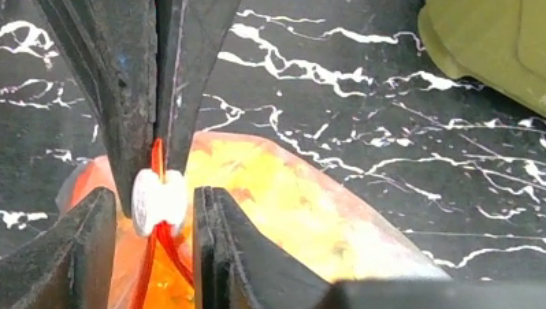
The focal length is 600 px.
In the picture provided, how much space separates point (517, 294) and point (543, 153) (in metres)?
0.510

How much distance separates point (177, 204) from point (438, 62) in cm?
40.1

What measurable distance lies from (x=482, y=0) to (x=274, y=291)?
39.6cm

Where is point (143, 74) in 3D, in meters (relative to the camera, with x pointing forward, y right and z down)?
(0.128, -0.029, -0.018)

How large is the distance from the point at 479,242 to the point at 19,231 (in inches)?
12.67

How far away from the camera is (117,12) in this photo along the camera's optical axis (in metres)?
0.119

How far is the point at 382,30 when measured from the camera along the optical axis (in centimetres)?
50.4

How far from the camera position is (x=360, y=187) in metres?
0.442

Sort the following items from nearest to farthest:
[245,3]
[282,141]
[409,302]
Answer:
[409,302] < [282,141] < [245,3]

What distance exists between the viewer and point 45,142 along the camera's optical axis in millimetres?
379

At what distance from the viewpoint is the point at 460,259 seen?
17.57 inches

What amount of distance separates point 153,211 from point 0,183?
0.266 metres

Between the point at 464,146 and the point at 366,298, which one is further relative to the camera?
the point at 464,146

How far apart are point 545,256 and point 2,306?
1.524ft

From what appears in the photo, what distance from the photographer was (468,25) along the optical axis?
1.484 ft

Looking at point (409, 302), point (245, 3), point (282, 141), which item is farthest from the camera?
point (245, 3)

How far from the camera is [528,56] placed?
437mm

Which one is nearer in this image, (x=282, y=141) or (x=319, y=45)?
(x=282, y=141)

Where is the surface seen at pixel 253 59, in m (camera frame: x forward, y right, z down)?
(0.455, -0.016, -0.073)

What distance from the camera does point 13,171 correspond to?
0.366m

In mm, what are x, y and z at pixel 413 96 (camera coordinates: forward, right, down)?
(488, 109, -46)

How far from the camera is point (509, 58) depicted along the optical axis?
0.448 m

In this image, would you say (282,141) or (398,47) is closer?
(282,141)
